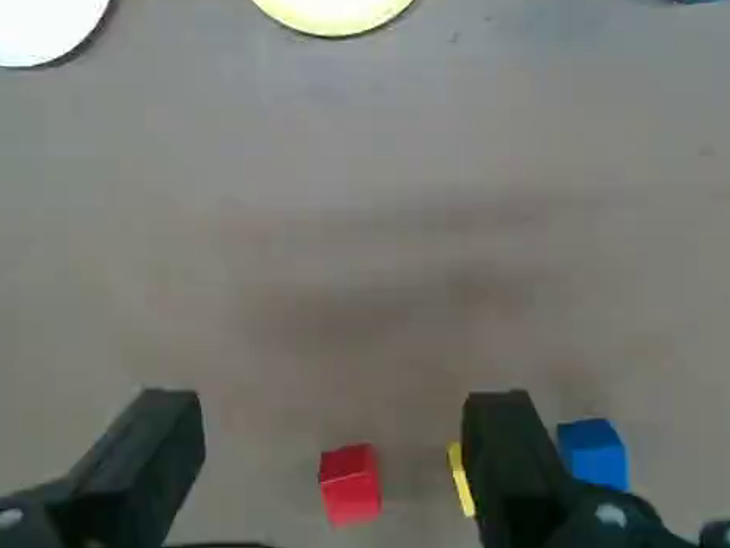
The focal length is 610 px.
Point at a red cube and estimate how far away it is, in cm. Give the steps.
Position in the image: (348, 482)
Endpoints: (320, 488), (379, 481)
Size in pixels = √((379 - 320)² + (488 - 481)²) = 59 px
Physical size ≈ 5.5 cm
Depth = focal length · physical size / size in pixels = 610 · 5.5 / 59 = 56.9 cm
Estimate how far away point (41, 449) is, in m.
0.603
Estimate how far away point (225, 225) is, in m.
0.563
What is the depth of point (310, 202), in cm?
56.0
